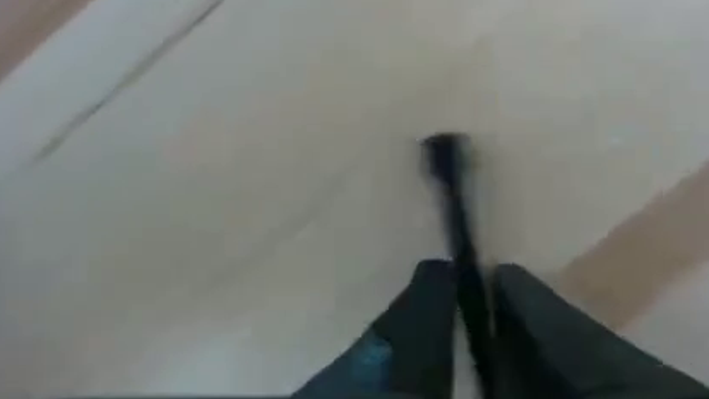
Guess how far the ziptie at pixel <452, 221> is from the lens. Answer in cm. 10.5 cm.
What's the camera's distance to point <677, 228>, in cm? 10.0 cm.
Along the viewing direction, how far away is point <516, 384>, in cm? 7.6 cm.
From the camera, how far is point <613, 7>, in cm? 9.2 cm.
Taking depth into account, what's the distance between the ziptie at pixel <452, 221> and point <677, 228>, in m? 0.043 m.
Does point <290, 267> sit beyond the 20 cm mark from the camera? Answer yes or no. No.
